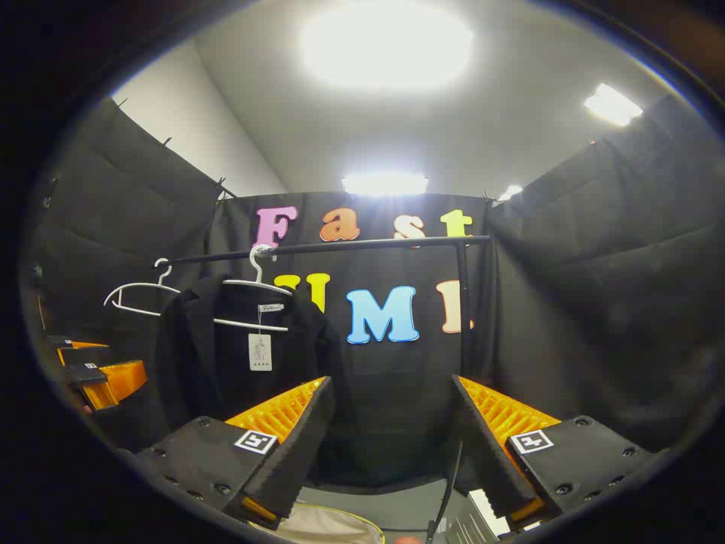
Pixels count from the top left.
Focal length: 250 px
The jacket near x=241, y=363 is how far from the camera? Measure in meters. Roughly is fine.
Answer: The camera is 0.44 meters from the jacket near x=241, y=363.
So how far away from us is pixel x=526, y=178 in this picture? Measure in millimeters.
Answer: Its depth is about 2601 millimeters.
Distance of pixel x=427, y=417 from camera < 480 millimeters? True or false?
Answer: false
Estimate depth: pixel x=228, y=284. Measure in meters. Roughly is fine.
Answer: Looks like 0.45 meters.
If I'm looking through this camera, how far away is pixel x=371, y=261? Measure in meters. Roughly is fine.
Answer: Around 1.22 meters.
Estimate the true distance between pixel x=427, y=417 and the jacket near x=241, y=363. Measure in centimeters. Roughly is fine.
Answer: roughly 88 centimeters
